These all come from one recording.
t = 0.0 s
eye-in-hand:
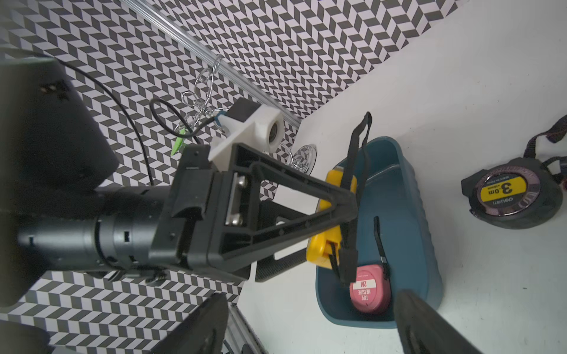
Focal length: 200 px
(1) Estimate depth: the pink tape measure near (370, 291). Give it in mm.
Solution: ~264 mm
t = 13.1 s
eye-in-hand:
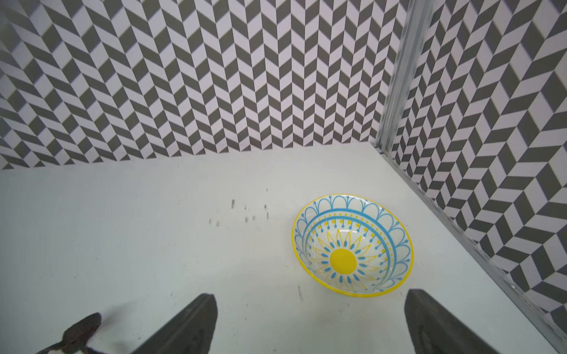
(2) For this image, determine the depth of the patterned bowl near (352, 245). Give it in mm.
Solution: ~257 mm
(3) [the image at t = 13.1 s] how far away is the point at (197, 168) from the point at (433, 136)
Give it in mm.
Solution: ~465 mm
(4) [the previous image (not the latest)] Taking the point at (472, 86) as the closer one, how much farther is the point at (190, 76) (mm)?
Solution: ~364 mm
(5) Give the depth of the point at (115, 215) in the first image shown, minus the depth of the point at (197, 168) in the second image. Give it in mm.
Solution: -265 mm
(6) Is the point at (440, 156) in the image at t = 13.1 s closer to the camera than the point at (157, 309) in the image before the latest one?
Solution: No
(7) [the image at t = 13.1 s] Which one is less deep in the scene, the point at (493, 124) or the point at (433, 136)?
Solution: The point at (493, 124)
